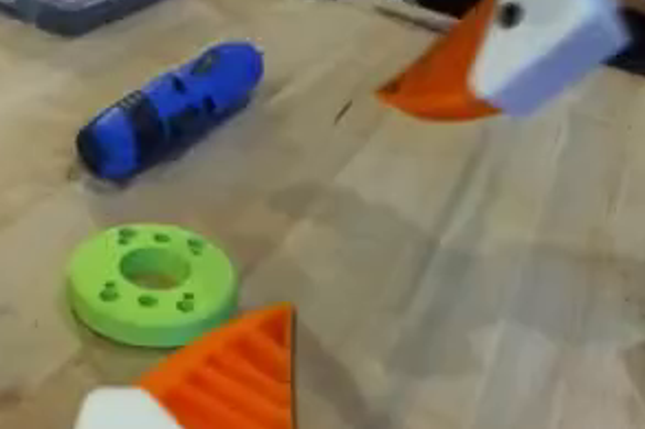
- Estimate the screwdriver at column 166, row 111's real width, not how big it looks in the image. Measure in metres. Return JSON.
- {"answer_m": 0.049}
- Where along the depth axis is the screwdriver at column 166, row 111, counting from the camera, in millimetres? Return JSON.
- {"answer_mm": 542}
